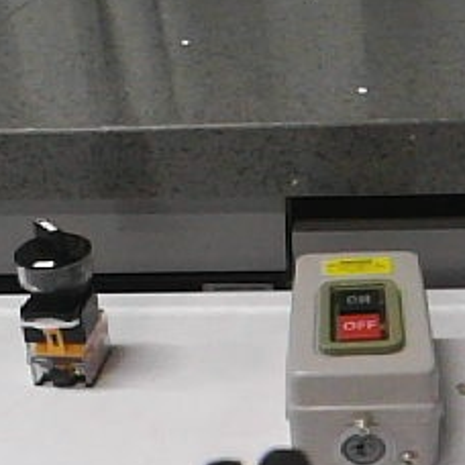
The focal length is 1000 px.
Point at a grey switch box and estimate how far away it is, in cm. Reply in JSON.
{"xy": [364, 398], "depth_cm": 37.7}
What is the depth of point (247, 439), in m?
0.423
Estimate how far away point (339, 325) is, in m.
0.400
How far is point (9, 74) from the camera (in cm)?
60.4
